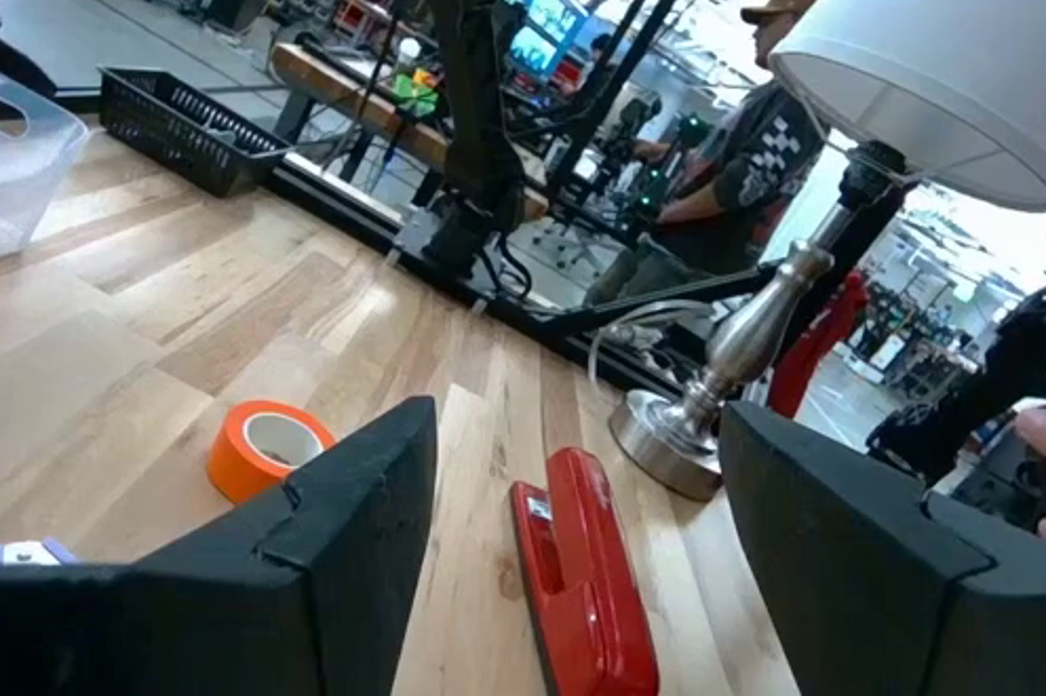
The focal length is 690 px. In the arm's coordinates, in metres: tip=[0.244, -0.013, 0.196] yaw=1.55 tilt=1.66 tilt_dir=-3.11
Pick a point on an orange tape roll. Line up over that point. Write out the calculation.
Orange tape roll: at (273, 439)
Going straight down, the gripper lands: below the image
Error right in the image ≈ -0.069 m
Error up in the image ≈ 0.237 m
Image right, in the arm's axes = (cos(yaw), sin(yaw)) = (cos(1.55), sin(1.55)) = (0.021, 1.000)
Image up, in the arm's axes = (-sin(yaw), cos(yaw)) = (-1.000, 0.021)
Move = error right · image right + error up · image up = -0.069 · (0.021, 1.000) + 0.237 · (-1.000, 0.021) = (-0.238, -0.064) m
Goal = tip + move = (0.244, -0.013) + (-0.238, -0.064) = (0.006, -0.077) m
Length of the move = √((-0.238)² + (-0.064)²) = 0.246 m
Lined up already (within 0.02 m)? 0.246 ≥ 0.02, so no
